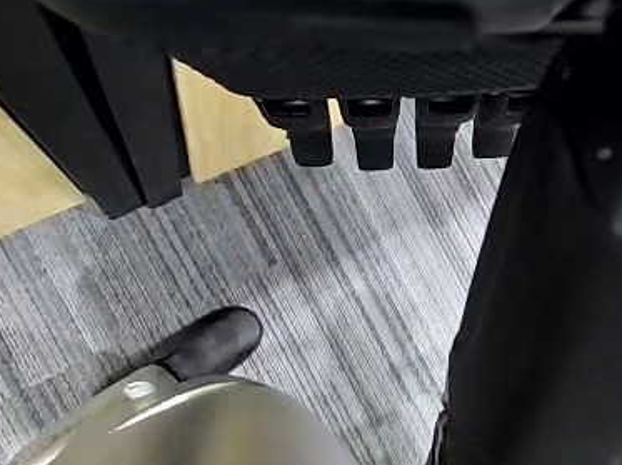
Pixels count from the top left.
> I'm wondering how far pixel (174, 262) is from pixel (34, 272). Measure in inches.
5.6
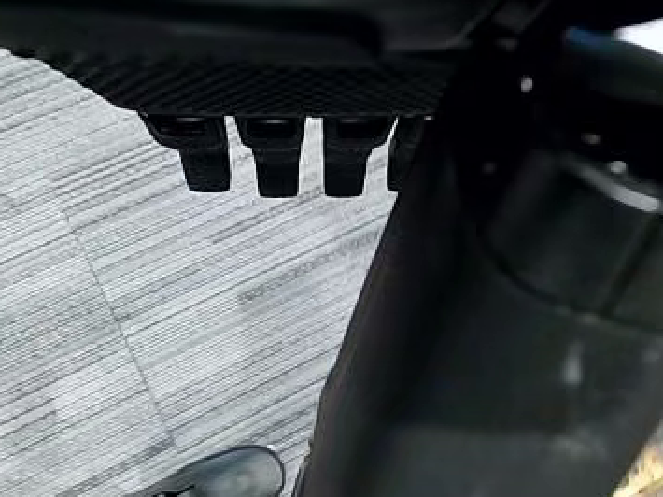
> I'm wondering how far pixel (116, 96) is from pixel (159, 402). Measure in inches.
21.5
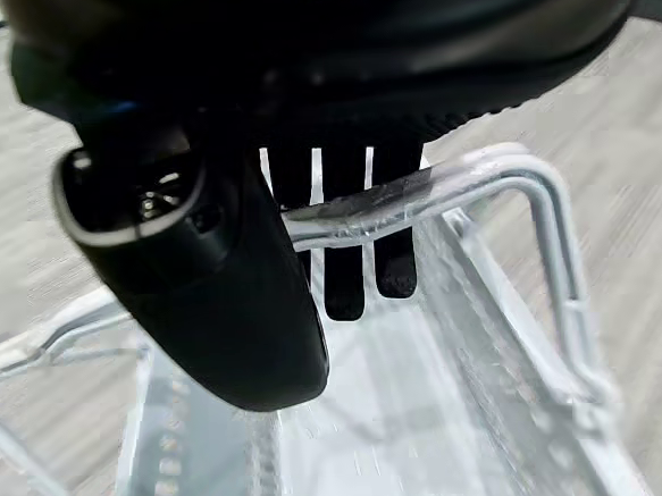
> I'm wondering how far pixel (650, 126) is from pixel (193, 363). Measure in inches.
47.0
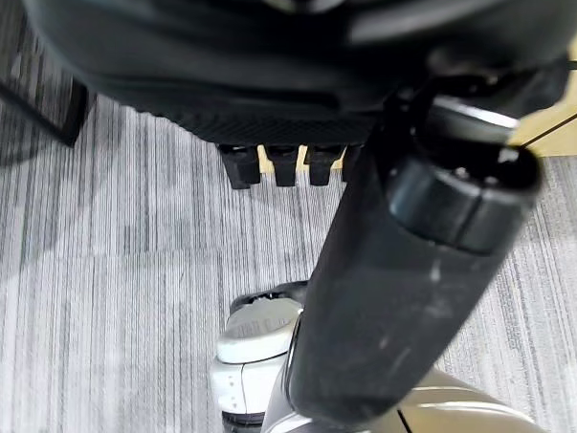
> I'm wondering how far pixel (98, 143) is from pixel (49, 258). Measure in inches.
10.4
